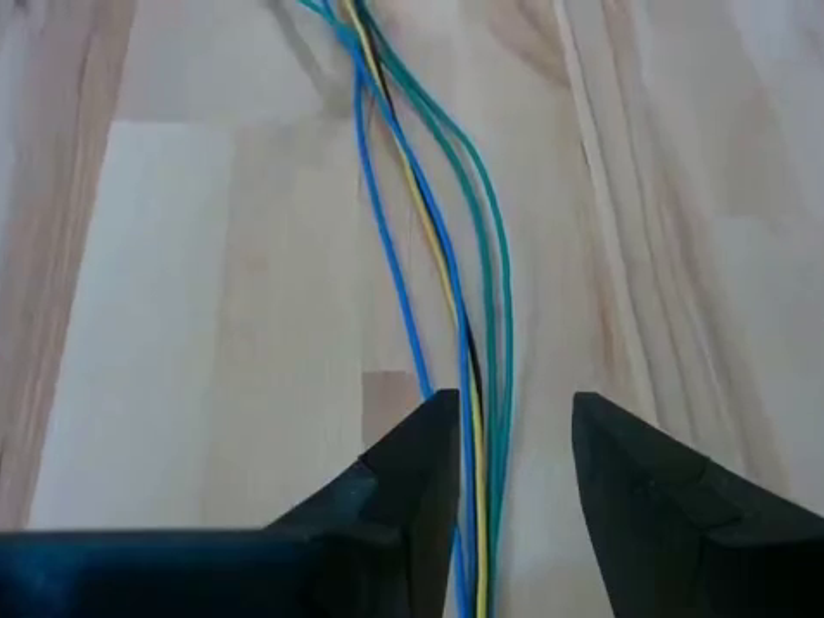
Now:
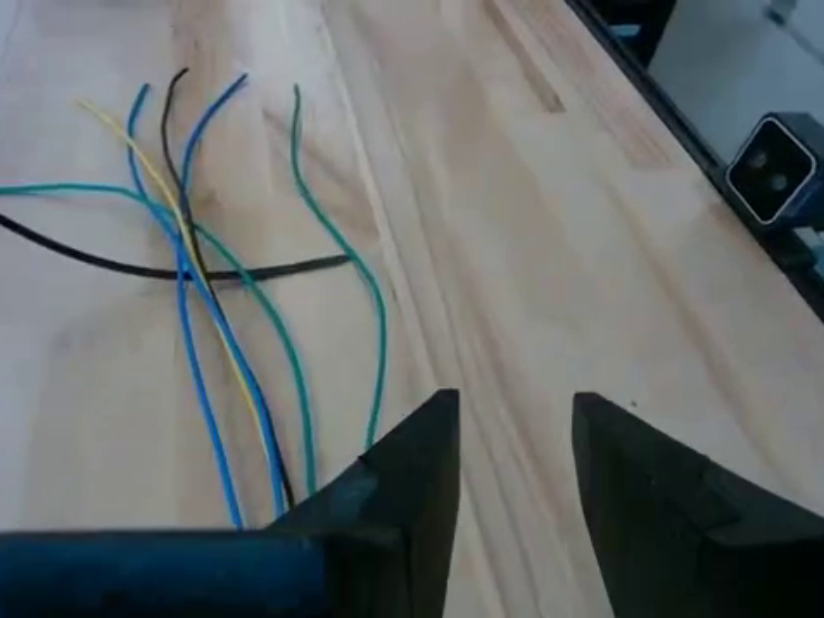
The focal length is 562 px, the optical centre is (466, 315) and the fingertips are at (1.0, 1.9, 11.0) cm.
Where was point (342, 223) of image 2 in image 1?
[533, 69]
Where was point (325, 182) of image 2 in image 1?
[515, 16]
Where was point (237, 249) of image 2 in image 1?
[422, 79]
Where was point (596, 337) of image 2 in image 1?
[796, 239]
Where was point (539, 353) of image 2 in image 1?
[733, 245]
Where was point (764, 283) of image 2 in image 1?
out of view
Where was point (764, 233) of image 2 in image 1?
out of view
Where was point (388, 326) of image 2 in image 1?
[575, 190]
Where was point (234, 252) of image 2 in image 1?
[418, 84]
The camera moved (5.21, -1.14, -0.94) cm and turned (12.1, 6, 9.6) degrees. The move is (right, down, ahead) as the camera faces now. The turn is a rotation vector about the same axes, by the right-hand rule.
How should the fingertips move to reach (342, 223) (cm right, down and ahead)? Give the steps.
Same point in image 1: (533, 69)
Lens distortion: small
Corrected for the turn = (533, 69) rotated by (-12.1, -6, -9.6) degrees = (442, 198)
Disparity in x = 442 - 342 = 100 px
Pixels from centre = 442 - 466 = -24 px
Depth = (focal length × move right - pixels from centre × move ahead) / disparity = (562 × 5.21 - (-24) × (-0.94)) / 100 = (2928.02 - 22.56) / 100 = 2905.46 / 100 = 29.1 cm
Right of the camera = (x - centre x) × depth / focal length = (342 - 466) × 29.1 / 562 = -6.4 cm
Down from the camera = (y - centre y) × depth / focal length = (223 - 315) × 29.1 / 562 = -4.8 cm
Offset = (right, down, depth) - fingertips = (-6.4, -4.8, 29.1) - (1.0, 1.9, 11.0) = (-7.4, -6.7, 18.1) cm
Would the fingertips close on that exact spot? no
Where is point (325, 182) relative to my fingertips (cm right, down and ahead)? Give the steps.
Same point in image 1: (515, 16)
Lens distortion: small
Corrected for the turn = (515, 16) rotated by (-12.1, -6, -9.6) degrees = (418, 155)
Disparity in x = 418 - 325 = 93 px
Pixels from centre = 418 - 466 = -48 px
Depth = (focal length × move right - pixels from centre × move ahead) / disparity = (562 × 5.21 - (-48) × (-0.94)) / 93 = (2928.02 - 45.12) / 93 = 2882.9 / 93 = 31.0 cm
Right of the camera = (x - centre x) × depth / focal length = (325 - 466) × 31.0 / 562 = -7.8 cm
Down from the camera = (y - centre y) × depth / focal length = (182 - 315) × 31.0 / 562 = -7.3 cm
Offset = (right, down, depth) - fingertips = (-7.8, -7.3, 31.0) - (1.0, 1.9, 11.0) = (-8.8, -9.2, 20.0) cm
Would the fingertips close on that exact spot? no
